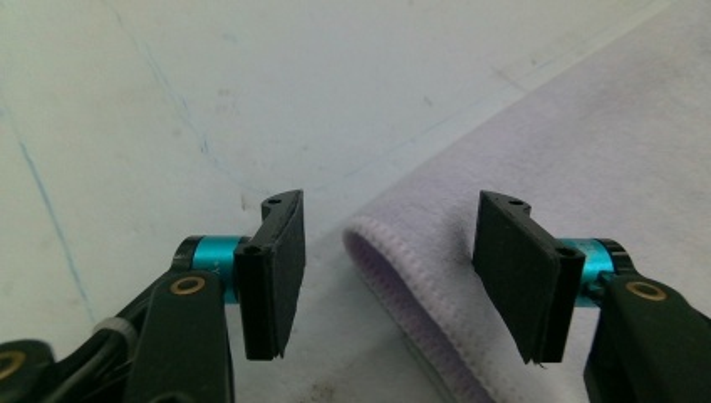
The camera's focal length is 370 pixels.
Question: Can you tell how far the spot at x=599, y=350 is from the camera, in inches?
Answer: roughly 3 in

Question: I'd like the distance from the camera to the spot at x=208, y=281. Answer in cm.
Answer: roughly 7 cm

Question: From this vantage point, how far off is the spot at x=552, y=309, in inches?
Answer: roughly 3 in

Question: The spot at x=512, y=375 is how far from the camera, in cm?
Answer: roughly 8 cm

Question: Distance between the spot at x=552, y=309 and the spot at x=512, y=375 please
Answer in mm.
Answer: roughly 24 mm

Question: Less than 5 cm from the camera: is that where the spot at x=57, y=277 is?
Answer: no

